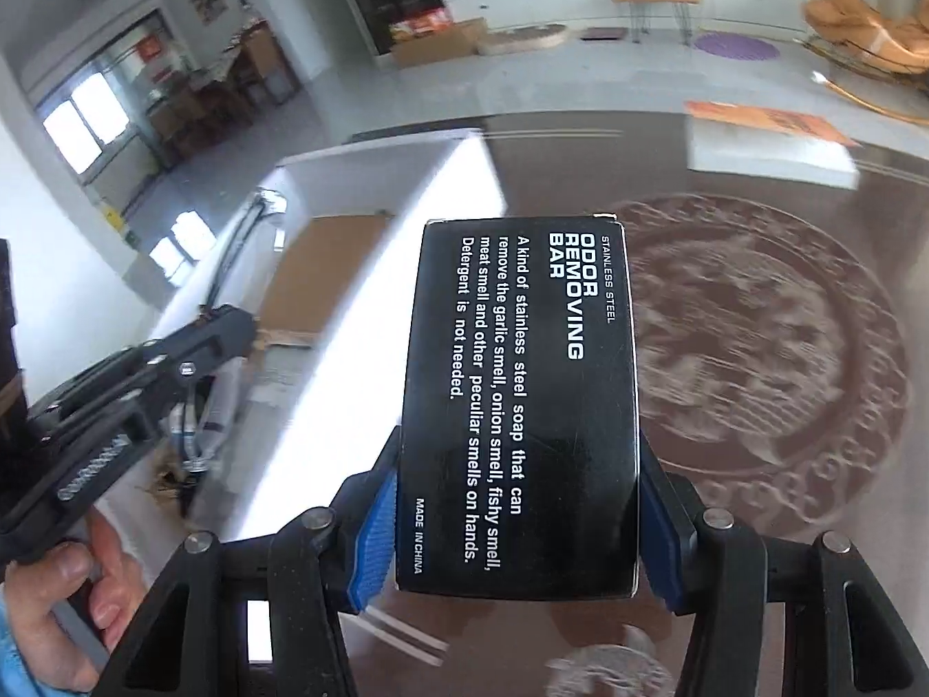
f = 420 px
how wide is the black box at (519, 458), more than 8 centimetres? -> no
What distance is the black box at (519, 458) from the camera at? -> It's 9.7 centimetres away.
